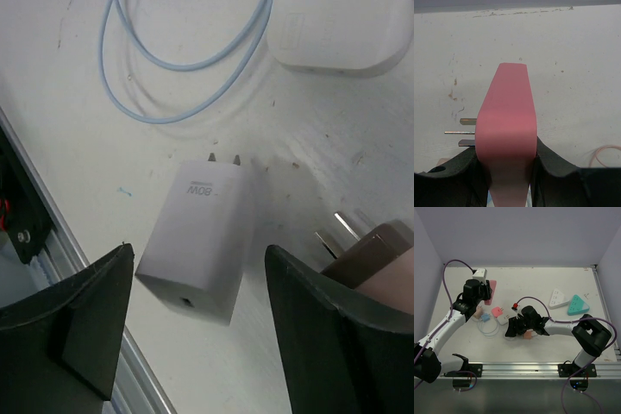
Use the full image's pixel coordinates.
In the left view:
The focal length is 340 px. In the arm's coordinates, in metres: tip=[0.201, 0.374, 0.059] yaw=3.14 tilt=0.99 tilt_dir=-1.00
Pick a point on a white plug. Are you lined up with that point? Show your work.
White plug: pixel (199, 237)
Where the gripper would land, going straight down: (198, 253)
Offset right in the picture ≈ 0.009 m
Offset up in the picture ≈ 0.009 m
Picture right, in the arm's axes = (cos(yaw), sin(yaw)) = (cos(3.14), sin(3.14)) = (-1.000, 0.002)
Picture up, in the arm's axes = (-sin(yaw), cos(yaw)) = (-0.002, -1.000)
Move = offset right · picture right + offset up · picture up = 0.009 · (-1.000, 0.002) + 0.009 · (-0.002, -1.000) = (-0.009, -0.009) m
New position = tip + move = (0.201, 0.374) + (-0.009, -0.009) = (0.192, 0.365) m
Length of the move = √((-0.009)² + (-0.009)²) = 0.013 m
Lined up (within 0.02 m)? 0.013 < 0.02, so yes
